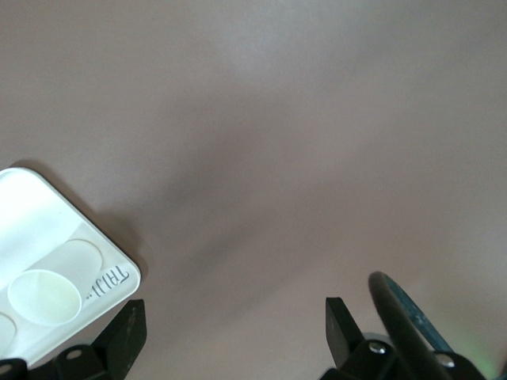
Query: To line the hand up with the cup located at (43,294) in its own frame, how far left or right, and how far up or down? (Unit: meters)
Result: left by 0.242, down by 0.086
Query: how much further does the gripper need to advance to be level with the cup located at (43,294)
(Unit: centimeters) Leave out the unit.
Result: 19.4
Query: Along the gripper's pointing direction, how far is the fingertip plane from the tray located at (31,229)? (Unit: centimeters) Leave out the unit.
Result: 22.9
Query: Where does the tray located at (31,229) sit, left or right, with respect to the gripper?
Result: left
